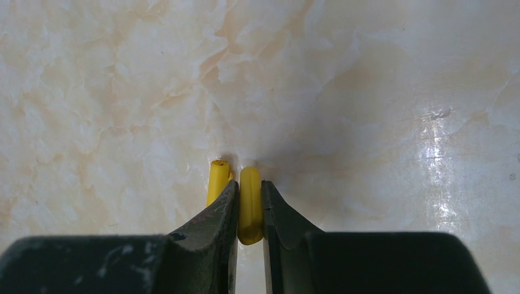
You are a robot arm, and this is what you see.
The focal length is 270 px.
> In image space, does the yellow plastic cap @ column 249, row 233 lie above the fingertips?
no
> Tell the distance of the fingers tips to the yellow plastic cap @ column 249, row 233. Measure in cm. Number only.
3.9
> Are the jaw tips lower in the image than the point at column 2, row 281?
no
